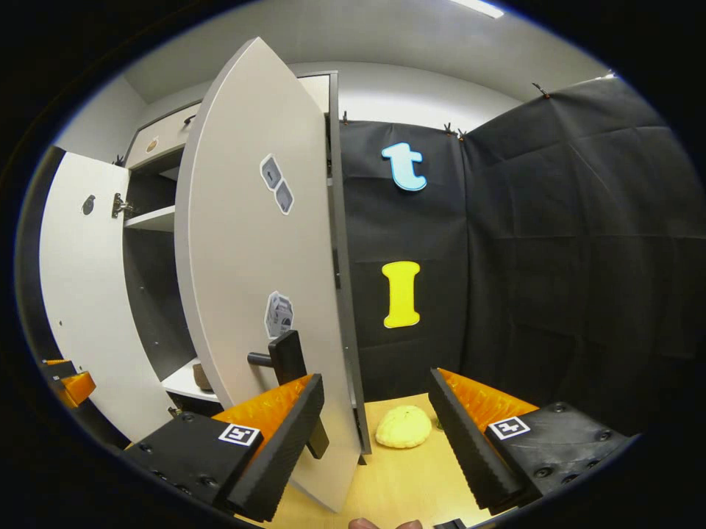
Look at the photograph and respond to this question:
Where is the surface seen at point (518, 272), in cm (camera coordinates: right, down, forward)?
(64.5, 3.1, 75.7)

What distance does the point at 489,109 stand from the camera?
4.024 ft

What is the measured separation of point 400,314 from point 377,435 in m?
0.607

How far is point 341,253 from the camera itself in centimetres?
34.7

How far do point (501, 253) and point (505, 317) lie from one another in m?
0.308

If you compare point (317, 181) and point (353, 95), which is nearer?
point (317, 181)

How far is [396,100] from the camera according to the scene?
1093mm

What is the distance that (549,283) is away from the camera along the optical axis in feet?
1.965

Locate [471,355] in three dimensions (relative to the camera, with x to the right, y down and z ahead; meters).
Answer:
(0.604, 0.536, 1.018)

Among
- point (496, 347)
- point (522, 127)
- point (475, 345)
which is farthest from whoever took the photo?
point (475, 345)

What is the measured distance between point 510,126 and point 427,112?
652 mm

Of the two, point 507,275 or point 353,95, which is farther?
point 353,95

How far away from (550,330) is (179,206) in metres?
0.966

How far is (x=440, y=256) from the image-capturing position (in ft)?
3.459

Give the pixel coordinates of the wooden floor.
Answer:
[402,477]

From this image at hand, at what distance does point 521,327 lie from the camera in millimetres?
724

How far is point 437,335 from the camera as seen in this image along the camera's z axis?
3.471 feet

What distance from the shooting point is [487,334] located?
36.24 inches
